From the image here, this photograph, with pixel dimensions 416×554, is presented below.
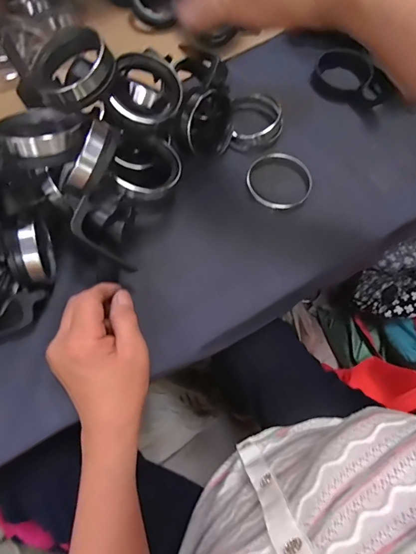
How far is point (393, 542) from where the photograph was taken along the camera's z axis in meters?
0.19

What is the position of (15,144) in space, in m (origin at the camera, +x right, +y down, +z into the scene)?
(-0.148, -0.102, 0.285)

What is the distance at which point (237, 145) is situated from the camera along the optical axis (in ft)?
1.44

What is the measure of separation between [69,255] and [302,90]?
14.02 inches

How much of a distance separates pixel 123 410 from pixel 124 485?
0.06m

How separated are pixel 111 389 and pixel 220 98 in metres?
0.32

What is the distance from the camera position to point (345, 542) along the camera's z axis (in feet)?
0.67

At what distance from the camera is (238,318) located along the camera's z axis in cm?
37.6

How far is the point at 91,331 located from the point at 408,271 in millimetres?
689

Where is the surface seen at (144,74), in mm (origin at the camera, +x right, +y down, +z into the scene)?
(-60, -192, 351)

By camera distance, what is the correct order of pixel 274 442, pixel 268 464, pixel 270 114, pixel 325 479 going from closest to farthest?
1. pixel 325 479
2. pixel 268 464
3. pixel 274 442
4. pixel 270 114

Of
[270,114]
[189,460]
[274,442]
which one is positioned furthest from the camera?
[189,460]

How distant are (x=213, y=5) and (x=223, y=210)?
7.21 inches

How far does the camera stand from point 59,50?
0.32 m

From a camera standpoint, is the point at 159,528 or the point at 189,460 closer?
the point at 159,528

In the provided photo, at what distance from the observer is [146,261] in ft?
1.23

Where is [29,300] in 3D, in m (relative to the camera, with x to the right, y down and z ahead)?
(-0.160, 0.021, 0.332)

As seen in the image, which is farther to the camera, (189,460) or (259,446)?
(189,460)

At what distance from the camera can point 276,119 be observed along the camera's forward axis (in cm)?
45.4

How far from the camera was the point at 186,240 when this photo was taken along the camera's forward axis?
1.265 ft

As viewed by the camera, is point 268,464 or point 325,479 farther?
point 268,464

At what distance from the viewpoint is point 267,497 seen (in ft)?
0.96

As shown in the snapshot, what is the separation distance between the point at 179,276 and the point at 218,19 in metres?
0.22
